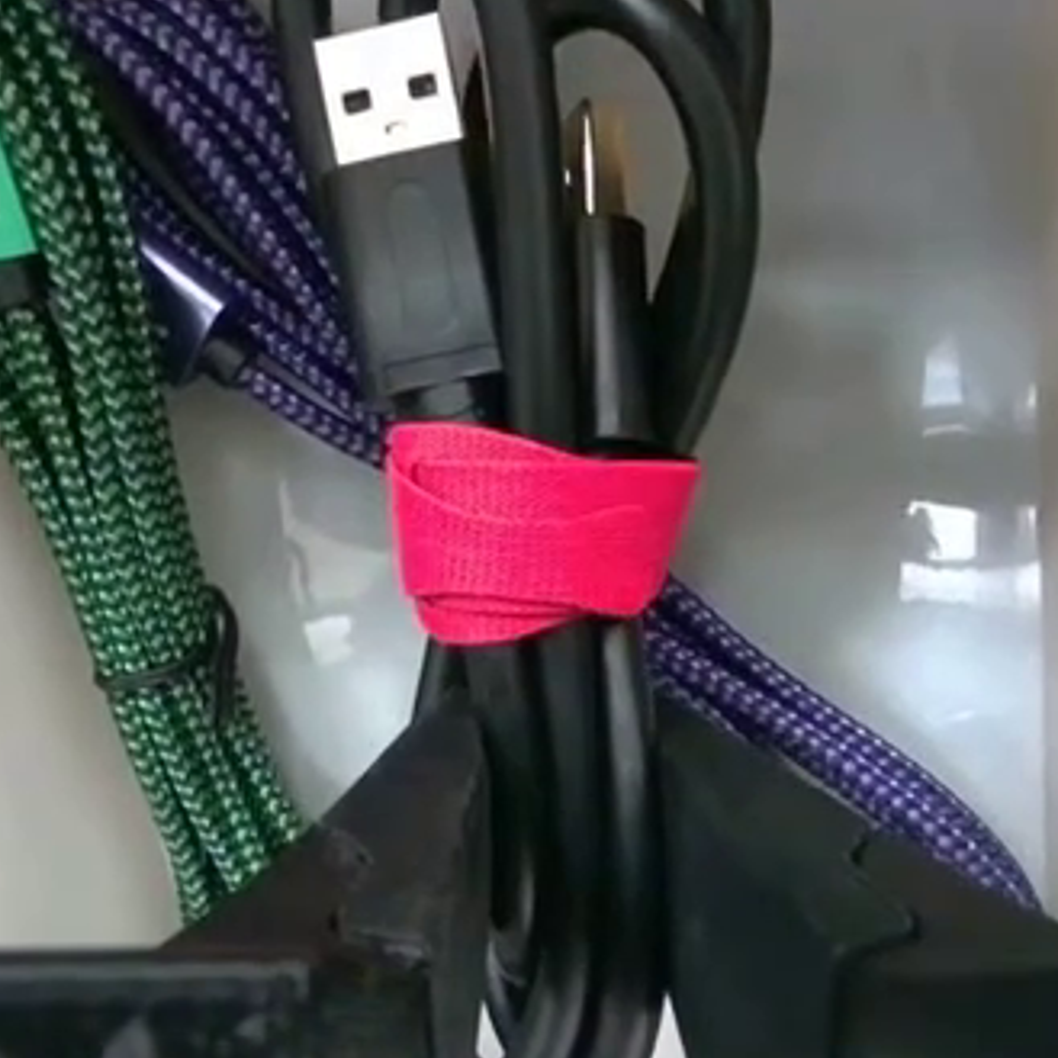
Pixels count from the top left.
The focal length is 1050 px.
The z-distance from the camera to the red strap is nine centimetres.
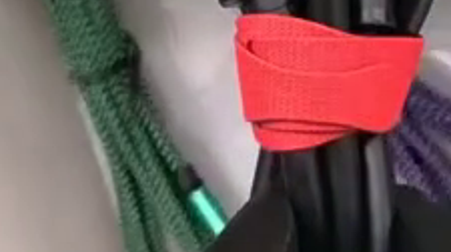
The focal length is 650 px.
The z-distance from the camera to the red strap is nine centimetres.
